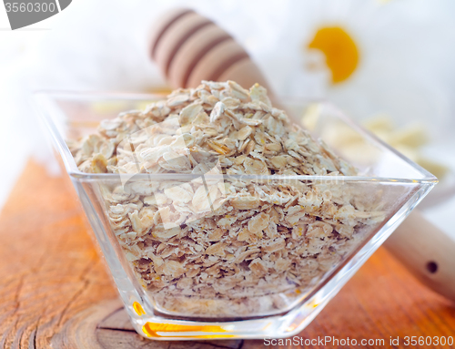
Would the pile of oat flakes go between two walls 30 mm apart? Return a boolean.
False
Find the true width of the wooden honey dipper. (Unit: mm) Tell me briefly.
About 27 mm.
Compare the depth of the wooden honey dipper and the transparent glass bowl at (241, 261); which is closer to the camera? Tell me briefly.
Looks like the transparent glass bowl.
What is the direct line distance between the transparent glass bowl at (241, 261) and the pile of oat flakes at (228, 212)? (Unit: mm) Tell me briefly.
Approximately 17 mm.
